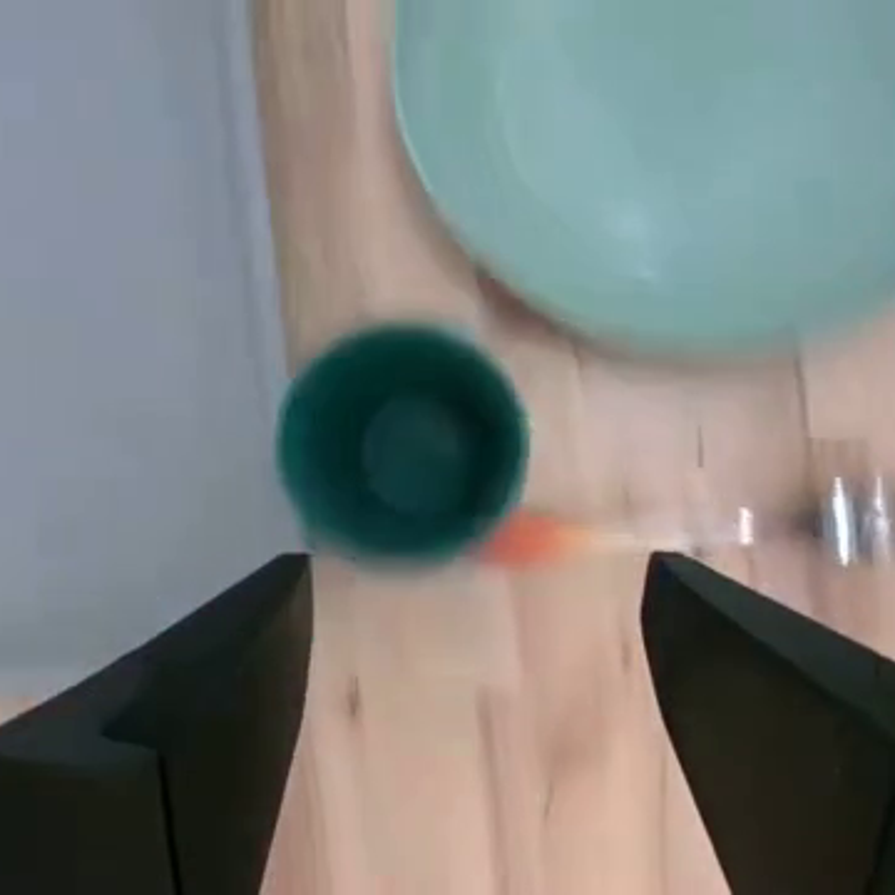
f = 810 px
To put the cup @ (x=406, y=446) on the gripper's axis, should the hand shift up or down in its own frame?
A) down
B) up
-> A
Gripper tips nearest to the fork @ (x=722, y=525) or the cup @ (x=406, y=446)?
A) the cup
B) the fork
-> A
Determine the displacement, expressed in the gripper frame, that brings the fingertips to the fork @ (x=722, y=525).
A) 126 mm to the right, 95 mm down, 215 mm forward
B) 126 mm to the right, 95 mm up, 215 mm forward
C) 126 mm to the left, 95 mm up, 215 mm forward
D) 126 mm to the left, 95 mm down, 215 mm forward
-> A
